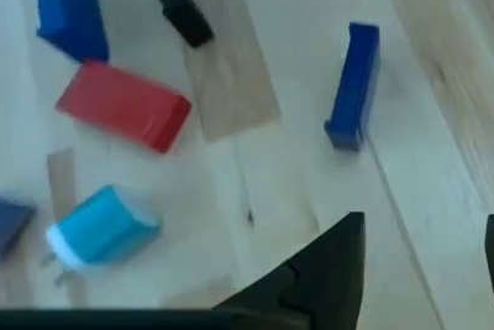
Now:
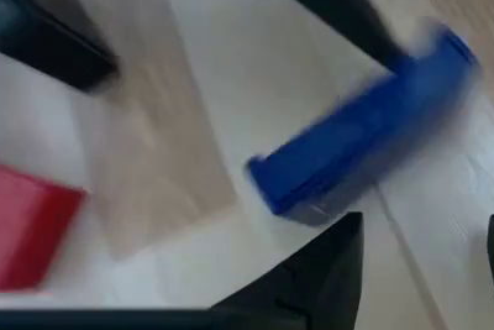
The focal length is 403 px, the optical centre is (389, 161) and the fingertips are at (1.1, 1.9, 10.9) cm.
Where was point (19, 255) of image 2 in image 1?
[162, 131]
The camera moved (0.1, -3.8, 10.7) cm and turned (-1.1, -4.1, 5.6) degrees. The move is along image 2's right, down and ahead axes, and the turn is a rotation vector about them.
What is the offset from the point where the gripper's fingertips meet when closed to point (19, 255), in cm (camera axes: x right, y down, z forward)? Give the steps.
Match in image 1: (162, 131)
Lens distortion: small
Without the rotation = (162, 131) rotated by (1.1, 4.1, -5.6) degrees = (196, 145)
Parallax in x = 196 - 19 = 177 px
Pixels from centre = 196 - 389 = -193 px
Depth = (focal length * move right - pixels from centre * move ahead) / parallax = (403 * 0.1 - (-193) * 10.7) / 177 = (40.3 - (-2065.1)) / 177 = 2105.4 / 177 = 11.9 cm
Right of the camera ≈ -11.1 cm
Down from the camera ≈ 2.8 cm
From the fingertips = (right, down, depth) - fingertips = (-11.1, 2.8, 11.9) - (1.1, 1.9, 10.9) = (-12.2, 0.9, 1.0) cm
Between the fingers? no
